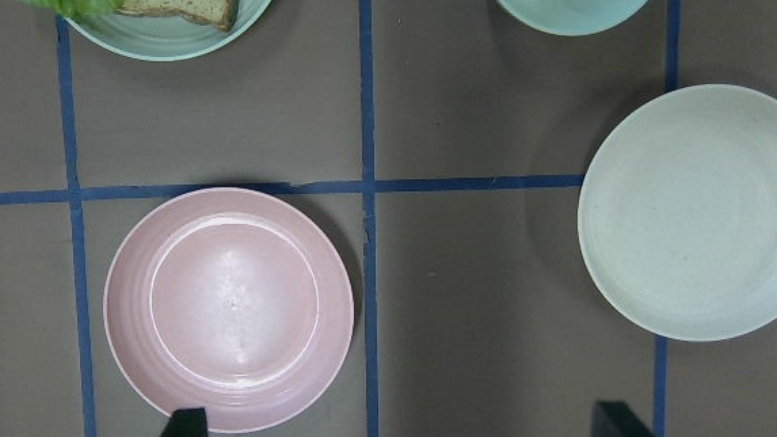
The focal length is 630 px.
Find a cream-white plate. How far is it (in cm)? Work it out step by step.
Location: (678, 190)
Edge pixels: (677, 91), (677, 338)
Size in pixels = 338 - 91 = 247 px
Physical size ≈ 19.5 cm
Distance from the camera = focal length · physical size / size in pixels = 630 · 19.5 / 247 = 49.7 cm
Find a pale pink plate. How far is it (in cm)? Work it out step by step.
Location: (229, 312)
Edge pixels: (111, 268), (347, 349)
Size in pixels = √((347 - 111)² + (349 - 268)²) = 250 px
Physical size ≈ 20.6 cm
Distance from the camera = focal length · physical size / size in pixels = 630 · 20.6 / 250 = 51.9 cm
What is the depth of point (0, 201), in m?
0.521
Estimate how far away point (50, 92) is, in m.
0.511
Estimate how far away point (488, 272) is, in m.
0.520
